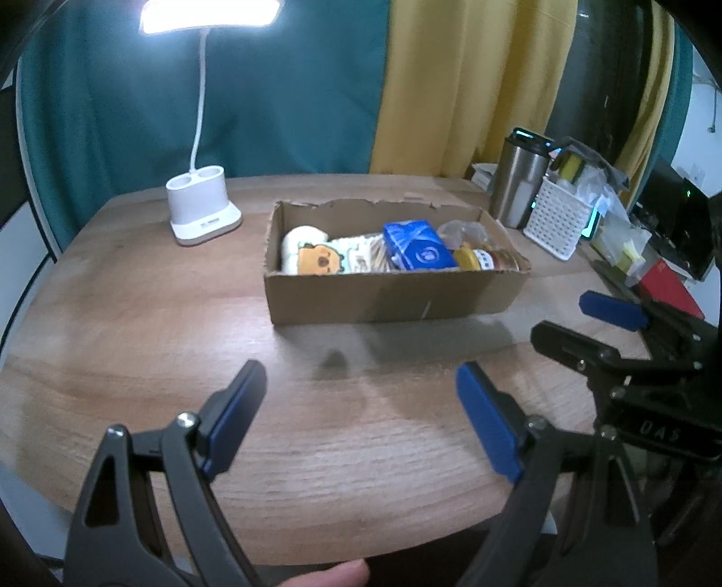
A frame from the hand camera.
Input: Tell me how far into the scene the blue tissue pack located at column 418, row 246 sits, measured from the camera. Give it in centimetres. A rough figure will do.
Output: Depth: 26 cm.
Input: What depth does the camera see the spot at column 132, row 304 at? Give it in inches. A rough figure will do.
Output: It's about 9 in away.
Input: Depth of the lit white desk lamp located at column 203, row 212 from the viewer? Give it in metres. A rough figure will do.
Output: It's about 0.35 m away.
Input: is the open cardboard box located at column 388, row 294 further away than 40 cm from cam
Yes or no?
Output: no
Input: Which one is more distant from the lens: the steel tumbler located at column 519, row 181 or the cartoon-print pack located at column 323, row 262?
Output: The steel tumbler is further.
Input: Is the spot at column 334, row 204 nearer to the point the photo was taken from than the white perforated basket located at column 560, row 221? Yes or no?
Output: yes
